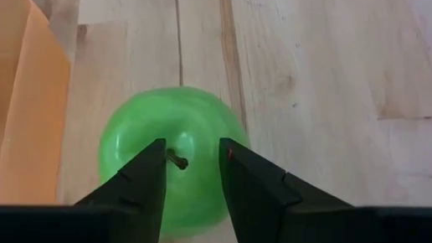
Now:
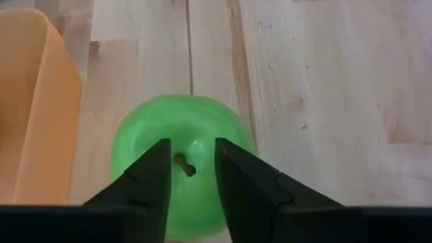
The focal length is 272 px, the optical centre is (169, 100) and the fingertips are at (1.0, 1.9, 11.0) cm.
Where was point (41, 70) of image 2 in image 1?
[23, 50]
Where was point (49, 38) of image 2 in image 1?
[32, 17]
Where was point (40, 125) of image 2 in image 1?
[23, 104]
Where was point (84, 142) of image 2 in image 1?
[72, 125]
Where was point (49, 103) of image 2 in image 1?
[33, 83]
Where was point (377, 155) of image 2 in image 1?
[366, 132]
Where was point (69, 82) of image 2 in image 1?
[56, 64]
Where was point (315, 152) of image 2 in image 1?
[305, 129]
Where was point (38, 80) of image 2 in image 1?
[20, 60]
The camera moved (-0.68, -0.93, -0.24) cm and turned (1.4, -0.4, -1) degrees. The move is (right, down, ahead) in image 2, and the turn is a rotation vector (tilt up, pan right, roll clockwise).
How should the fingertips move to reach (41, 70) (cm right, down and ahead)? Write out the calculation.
Match in image 1: (23, 50)
Lens distortion: small, but there's too little parallax to triangulate reliably
Estimated depth ≈ 15.3 cm
Right of the camera = (x - centre x) × depth / focal length = (41 - 169) × 15.3 / 272 = -7.2 cm
Down from the camera = (y - centre y) × depth / focal length = (70 - 100) × 15.3 / 272 = -1.7 cm
From the fingertips = (right, down, depth) - fingertips = (-7.2, -1.7, 15.3) - (1.0, 1.9, 11.0) = (-8.2, -3.6, 4.3) cm
Between the fingers? no
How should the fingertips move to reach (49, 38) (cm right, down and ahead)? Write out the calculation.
Match in image 1: (32, 17)
Lens distortion: small
With the camera's turn undone = (32, 17) rotated by (-1.4, 0.4, 1) degrees = (37, 22)
Shift in y = 22 - 38 = -16 px
Pixels from centre = 22 - 100 = -78 px
Depth = (focal length × move down - pixels from centre × move ahead) / shift = (272 × (-0.93) - (-78) × (-0.24)) / (-16) = (-252.96 - 18.72) / (-16) = -271.68 / (-16) = 17.0 cm
Right of the camera = (x - centre x) × depth / focal length = (49 - 169) × 17.0 / 272 = -7.5 cm
Down from the camera = (y - centre y) × depth / focal length = (38 - 100) × 17.0 / 272 = -3.9 cm
From the fingertips = (right, down, depth) - fingertips = (-7.5, -3.9, 17.0) - (1.0, 1.9, 11.0) = (-8.5, -5.8, 6.0) cm
Between the fingers? no
